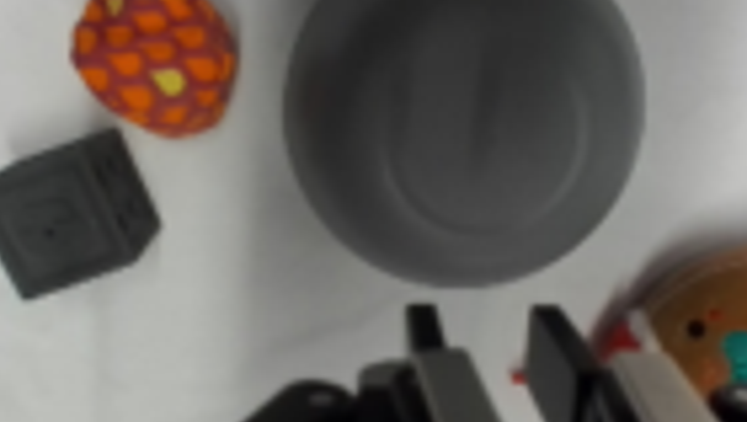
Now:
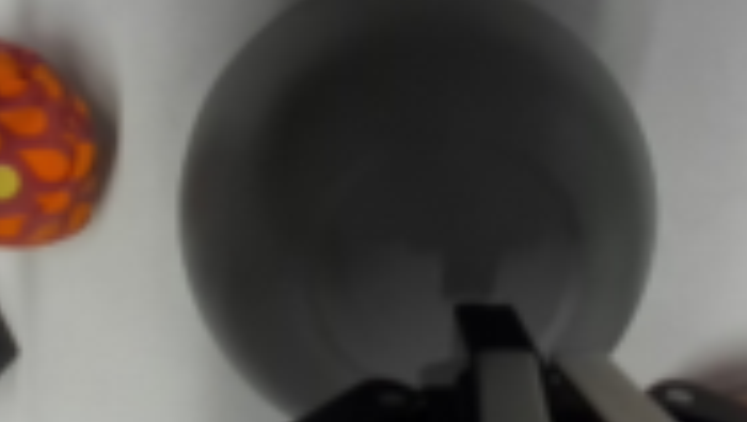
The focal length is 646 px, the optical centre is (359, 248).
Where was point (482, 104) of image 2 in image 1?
[515, 14]
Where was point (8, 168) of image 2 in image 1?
[177, 71]
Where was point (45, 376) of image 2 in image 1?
[180, 245]
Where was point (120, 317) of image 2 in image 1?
[237, 197]
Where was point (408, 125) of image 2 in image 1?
[462, 30]
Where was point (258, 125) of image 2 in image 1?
[353, 36]
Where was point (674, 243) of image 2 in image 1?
[663, 132]
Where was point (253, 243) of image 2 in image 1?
[351, 121]
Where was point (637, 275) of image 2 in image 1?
[629, 142]
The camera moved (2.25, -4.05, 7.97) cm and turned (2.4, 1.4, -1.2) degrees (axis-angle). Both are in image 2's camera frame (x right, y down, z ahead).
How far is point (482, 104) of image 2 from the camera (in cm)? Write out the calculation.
Match in image 1: (515, 14)
Lens distortion: small
Without the rotation = (515, 14) rotated by (-2.4, -1.4, 1.2) degrees = (501, 48)
Disparity in y = 48 − 104 = -56 px
Pixels from centre = 48 − 248 = -200 px
Depth = (focal length × move down − pixels from centre × move ahead) / disparity = (646 × (-4.05) − (-200) × 7.97) / (-56) = (-2616.3 − (-1594)) / (-56) = -1022.3 / (-56) = 18.3 cm
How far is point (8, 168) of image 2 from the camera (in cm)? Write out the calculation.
Match in image 1: (177, 71)
Lens distortion: small
Without the rotation = (177, 71) rotated by (-2.4, -1.4, 1.2) degrees = (165, 95)
Disparity in x = 165 − 8 = 157 px
Pixels from centre = 165 − 359 = -194 px
Depth = (focal length × move right − pixels from centre × move ahead) / disparity = (646 × 2.25 − (-194) × 7.97) / 157 = (1453.5 − (-1546.18)) / 157 = 2999.68 / 157 = 19.1 cm
